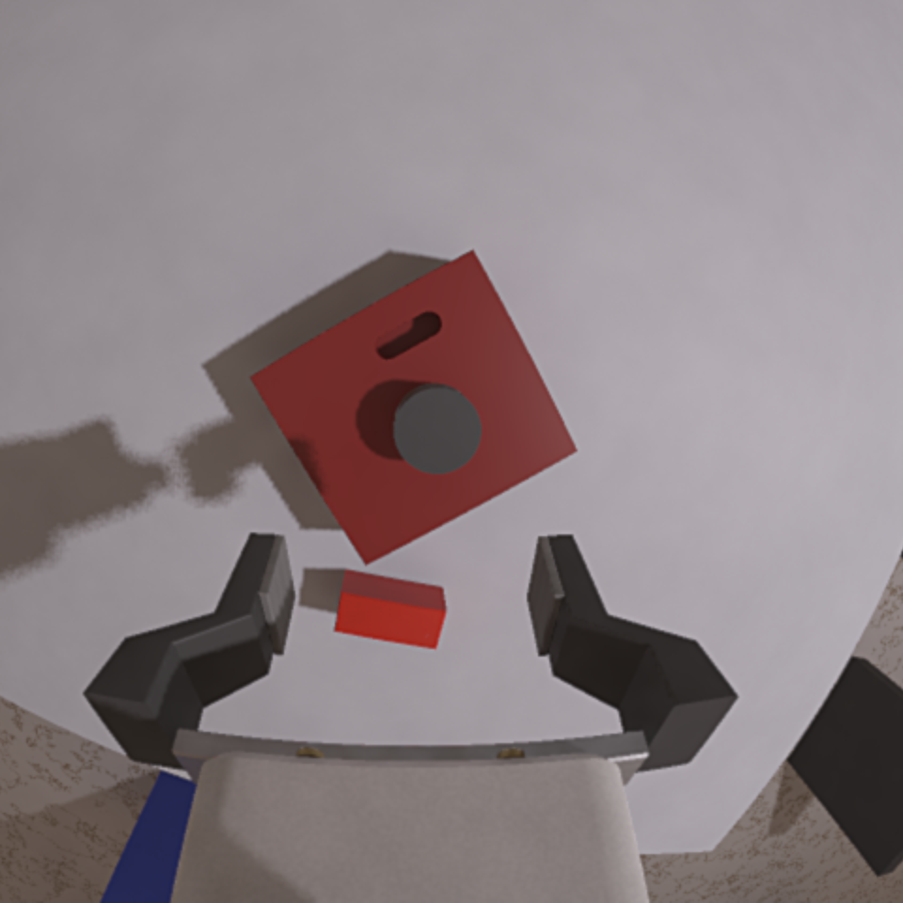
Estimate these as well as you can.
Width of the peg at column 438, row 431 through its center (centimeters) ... 3.3
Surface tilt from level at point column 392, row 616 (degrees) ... 0
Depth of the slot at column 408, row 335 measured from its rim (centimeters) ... 1.4
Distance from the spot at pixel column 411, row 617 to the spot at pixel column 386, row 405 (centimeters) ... 10.7
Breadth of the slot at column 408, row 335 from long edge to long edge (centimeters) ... 1.0
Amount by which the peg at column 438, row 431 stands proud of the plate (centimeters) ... 1.9
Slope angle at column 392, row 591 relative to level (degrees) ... 89
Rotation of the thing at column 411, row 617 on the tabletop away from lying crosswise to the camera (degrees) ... 13
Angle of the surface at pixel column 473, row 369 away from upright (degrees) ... 90
